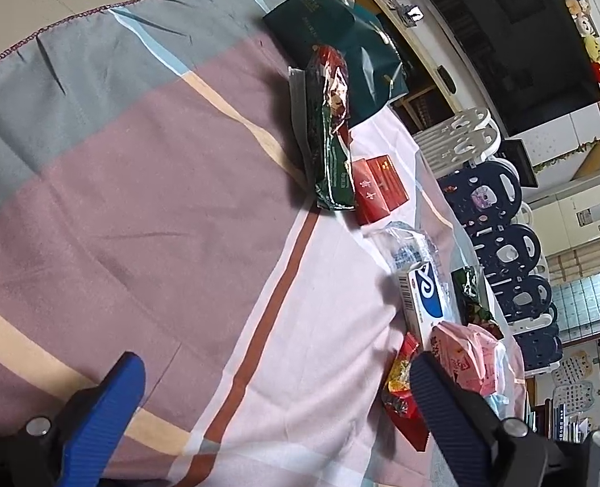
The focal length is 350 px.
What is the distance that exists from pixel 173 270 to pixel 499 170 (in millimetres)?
1620

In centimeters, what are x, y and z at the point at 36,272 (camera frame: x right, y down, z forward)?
(-10.3, 1.0, 10.8)

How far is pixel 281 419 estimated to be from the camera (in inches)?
7.13

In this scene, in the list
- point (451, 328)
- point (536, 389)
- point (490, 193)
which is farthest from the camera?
point (536, 389)

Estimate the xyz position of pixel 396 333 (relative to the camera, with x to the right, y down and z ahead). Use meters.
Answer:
(0.090, 0.082, 0.306)

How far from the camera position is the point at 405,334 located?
0.317 m

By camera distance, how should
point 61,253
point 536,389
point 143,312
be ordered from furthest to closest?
point 536,389
point 143,312
point 61,253

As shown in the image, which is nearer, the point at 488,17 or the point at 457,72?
the point at 488,17

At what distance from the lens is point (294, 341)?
0.210m

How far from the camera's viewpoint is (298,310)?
22.2 cm

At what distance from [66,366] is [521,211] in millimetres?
2833

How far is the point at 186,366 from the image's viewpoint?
5.98 inches

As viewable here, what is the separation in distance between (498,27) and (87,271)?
277.4 cm

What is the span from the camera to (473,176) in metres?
1.479

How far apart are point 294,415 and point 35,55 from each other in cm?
25.4

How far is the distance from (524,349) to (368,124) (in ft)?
7.808

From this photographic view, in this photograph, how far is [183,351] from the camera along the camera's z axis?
0.153 meters

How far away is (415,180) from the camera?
0.496 metres

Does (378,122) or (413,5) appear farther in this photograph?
(413,5)

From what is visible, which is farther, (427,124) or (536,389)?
(536,389)

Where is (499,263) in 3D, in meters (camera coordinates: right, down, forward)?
(1.107, 0.098, 1.701)

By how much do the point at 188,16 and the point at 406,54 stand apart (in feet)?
7.107

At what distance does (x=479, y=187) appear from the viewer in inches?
58.88
